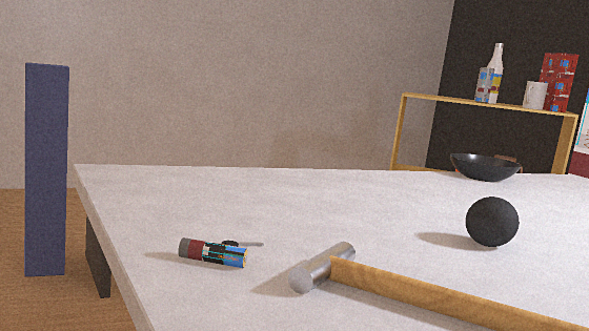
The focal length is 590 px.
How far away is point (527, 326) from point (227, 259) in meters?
0.284

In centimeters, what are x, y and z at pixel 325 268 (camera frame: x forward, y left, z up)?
(57.4, -3.1, -10.2)

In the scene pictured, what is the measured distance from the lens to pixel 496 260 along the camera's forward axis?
0.739 meters

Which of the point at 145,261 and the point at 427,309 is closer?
the point at 427,309

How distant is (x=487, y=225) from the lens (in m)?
0.762

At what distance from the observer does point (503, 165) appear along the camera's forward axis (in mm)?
1346

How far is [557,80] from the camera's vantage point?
228.1 centimetres

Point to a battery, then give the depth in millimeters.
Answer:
[212, 252], 595 millimeters

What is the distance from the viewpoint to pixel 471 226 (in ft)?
2.552

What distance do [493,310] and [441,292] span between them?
0.047m

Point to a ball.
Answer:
[492, 222]

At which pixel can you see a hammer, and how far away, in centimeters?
(476,311), 52.4 centimeters

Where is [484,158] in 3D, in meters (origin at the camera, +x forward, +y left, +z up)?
(1.373, -0.433, 0.015)

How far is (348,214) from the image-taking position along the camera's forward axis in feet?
2.849

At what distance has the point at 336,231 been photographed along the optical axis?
77.5 cm

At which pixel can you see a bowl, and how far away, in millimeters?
[484,170], 1245 millimeters

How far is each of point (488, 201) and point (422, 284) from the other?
0.878ft

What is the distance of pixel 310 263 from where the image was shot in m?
0.566

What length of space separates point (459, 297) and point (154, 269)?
290mm
